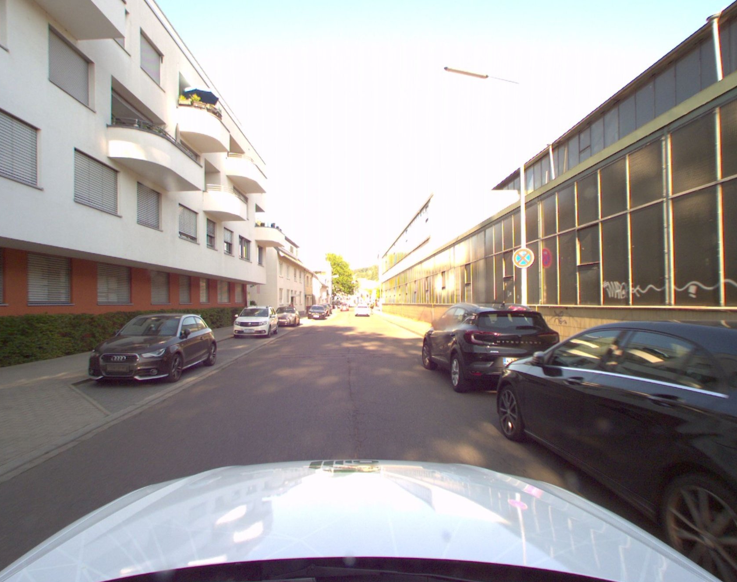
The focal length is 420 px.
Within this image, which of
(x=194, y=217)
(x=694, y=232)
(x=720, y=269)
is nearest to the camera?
(x=720, y=269)

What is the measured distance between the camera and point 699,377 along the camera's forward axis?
103 inches

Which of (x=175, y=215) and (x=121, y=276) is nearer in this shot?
(x=121, y=276)

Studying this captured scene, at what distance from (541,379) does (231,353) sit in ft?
38.5

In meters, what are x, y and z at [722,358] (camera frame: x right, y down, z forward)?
(1.99, 0.38, 2.57)

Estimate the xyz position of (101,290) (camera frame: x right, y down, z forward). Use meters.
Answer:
(-10.17, -0.03, 15.38)

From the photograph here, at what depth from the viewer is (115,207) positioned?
13.9 metres

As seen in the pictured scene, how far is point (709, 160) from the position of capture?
23.8ft

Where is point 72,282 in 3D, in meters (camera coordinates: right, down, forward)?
(-10.03, -0.27, 13.62)

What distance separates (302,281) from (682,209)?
5021 cm

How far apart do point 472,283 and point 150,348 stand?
14.9m

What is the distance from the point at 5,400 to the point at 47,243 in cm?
558

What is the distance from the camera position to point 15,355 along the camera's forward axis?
10.3 metres

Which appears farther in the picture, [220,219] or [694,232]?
[220,219]

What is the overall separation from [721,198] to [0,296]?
16036 mm

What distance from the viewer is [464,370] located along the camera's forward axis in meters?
7.22

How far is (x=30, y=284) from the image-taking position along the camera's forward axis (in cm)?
1194

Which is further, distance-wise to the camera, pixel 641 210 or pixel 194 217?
pixel 194 217

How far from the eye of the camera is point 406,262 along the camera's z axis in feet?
134

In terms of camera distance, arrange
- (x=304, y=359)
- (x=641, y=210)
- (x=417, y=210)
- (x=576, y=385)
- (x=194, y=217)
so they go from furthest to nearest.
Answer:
1. (x=417, y=210)
2. (x=194, y=217)
3. (x=304, y=359)
4. (x=641, y=210)
5. (x=576, y=385)

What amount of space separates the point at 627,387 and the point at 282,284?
40854 millimetres

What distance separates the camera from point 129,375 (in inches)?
310

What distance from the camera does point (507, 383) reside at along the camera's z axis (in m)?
5.14
